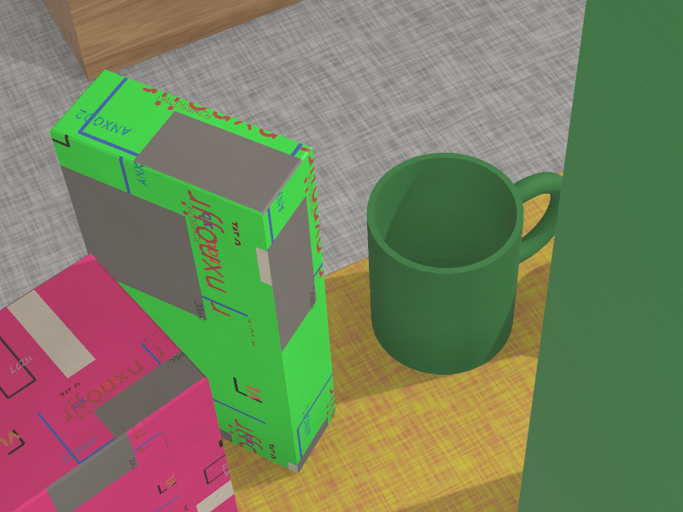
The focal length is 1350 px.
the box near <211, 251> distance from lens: 49.3cm
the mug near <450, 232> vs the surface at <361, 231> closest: the mug near <450, 232>
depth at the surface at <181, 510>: 41.0cm
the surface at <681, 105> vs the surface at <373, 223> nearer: the surface at <681, 105>
